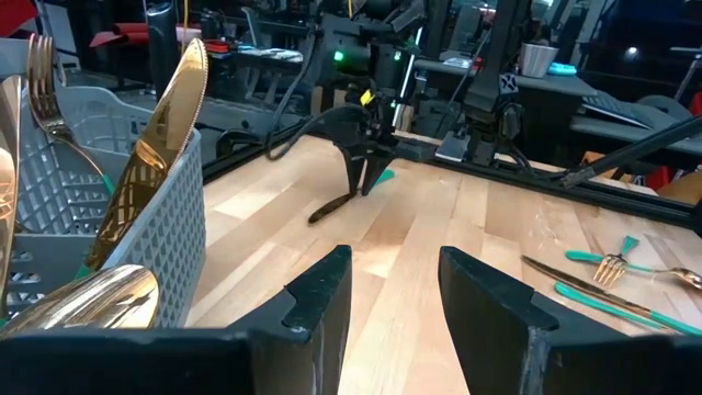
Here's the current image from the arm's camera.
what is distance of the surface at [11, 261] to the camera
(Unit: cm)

Roughly 18.4 cm from the viewpoint.

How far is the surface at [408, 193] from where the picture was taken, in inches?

It's roughly 22.1 in from the lens.

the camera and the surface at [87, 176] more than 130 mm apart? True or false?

True

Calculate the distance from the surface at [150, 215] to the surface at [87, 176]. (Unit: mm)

Roughly 108 mm in a straight line.

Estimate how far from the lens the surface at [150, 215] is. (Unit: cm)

I'd estimate 19.4 cm.

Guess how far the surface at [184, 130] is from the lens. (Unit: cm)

I'd estimate 17.0 cm.

